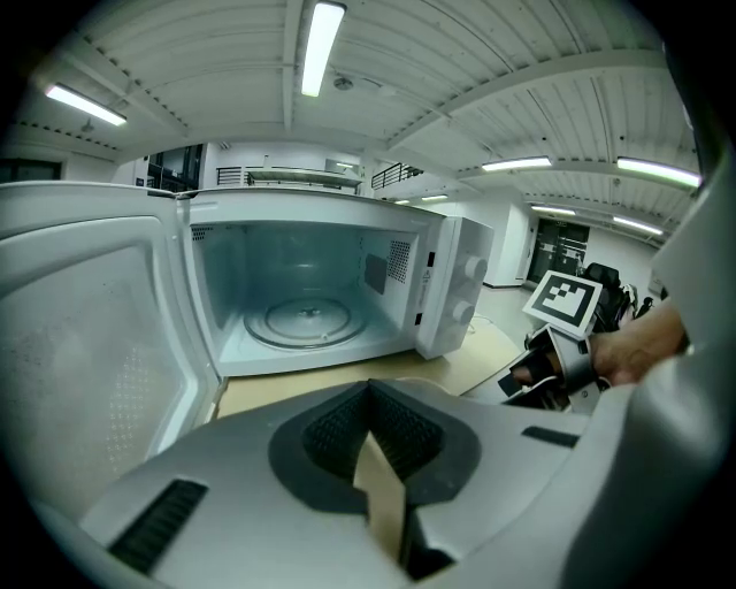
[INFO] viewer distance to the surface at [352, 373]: 0.28 metres
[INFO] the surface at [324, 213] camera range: 0.18 metres
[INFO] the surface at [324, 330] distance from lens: 0.30 metres
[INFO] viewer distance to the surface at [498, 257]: 3.99 metres
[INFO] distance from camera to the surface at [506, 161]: 1.94 metres
